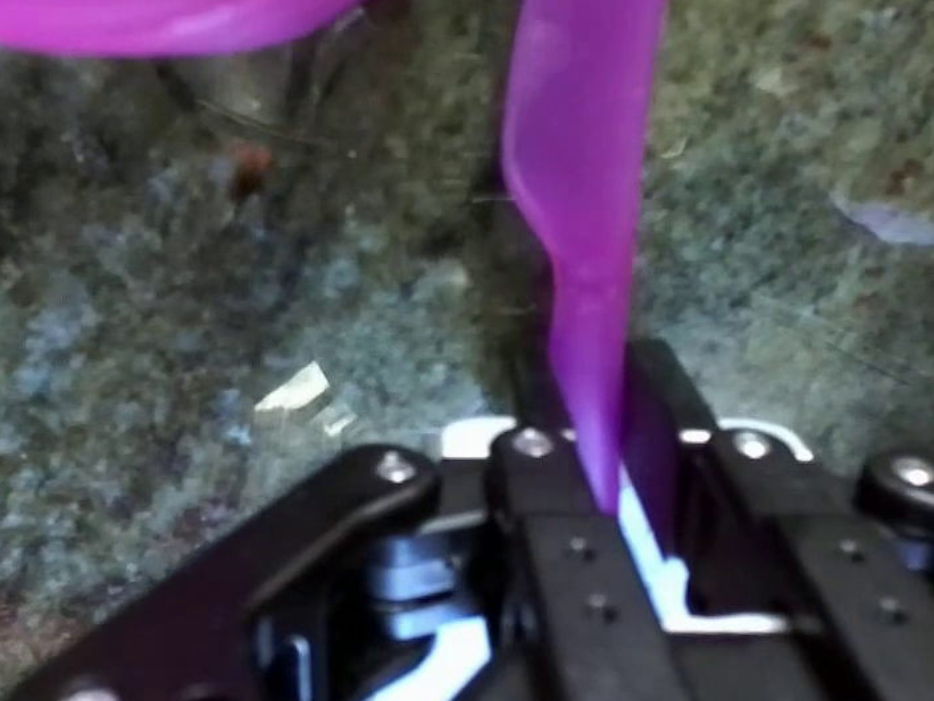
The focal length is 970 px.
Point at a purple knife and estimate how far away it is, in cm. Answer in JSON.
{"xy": [590, 123], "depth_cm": 14.9}
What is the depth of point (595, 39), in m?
0.14
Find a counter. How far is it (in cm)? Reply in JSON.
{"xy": [15, 349], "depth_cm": 16.9}
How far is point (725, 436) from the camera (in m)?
0.13
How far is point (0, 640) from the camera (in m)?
0.19
